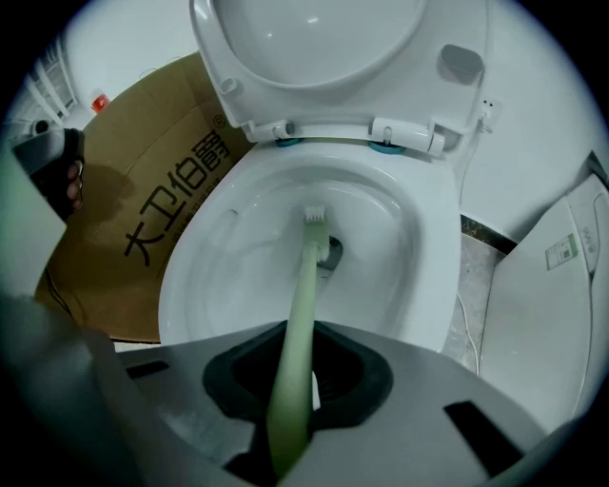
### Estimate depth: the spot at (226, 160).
About 30.2 centimetres.

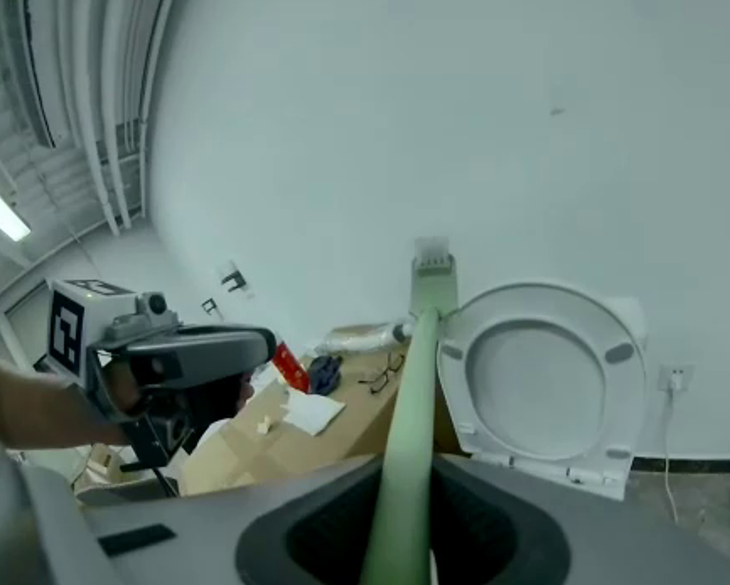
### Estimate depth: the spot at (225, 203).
About 125.8 centimetres.

